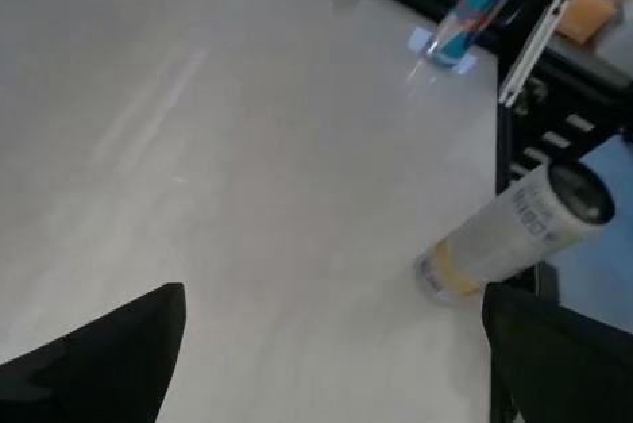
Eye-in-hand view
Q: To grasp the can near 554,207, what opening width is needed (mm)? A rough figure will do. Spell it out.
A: Fifty-five millimetres.
